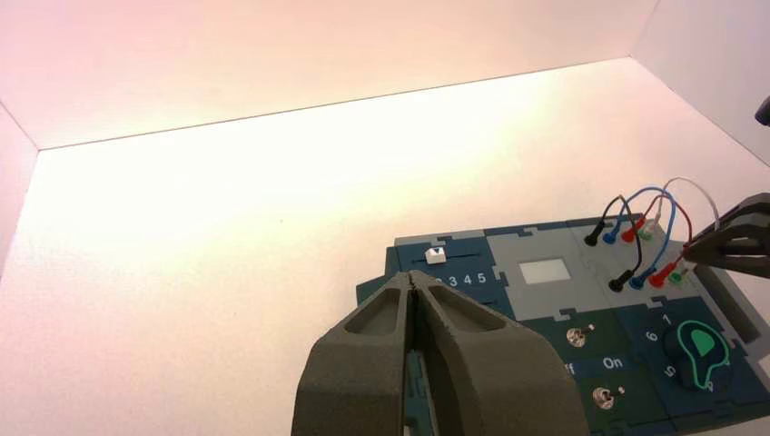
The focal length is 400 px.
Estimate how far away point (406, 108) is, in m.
0.70
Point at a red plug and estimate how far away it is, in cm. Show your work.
Pixel: (658, 277)
Edges: (652, 285), (675, 262)
Apparent size = √((675 − 652)² + (285 − 262)²) = 33 px
Real size ≈ 3.1 cm
Distance = focal length × real size ÷ apparent size = 400 × 3.1 ÷ 33 = 37.6 cm
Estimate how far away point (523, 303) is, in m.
0.38
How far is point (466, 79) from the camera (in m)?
0.75
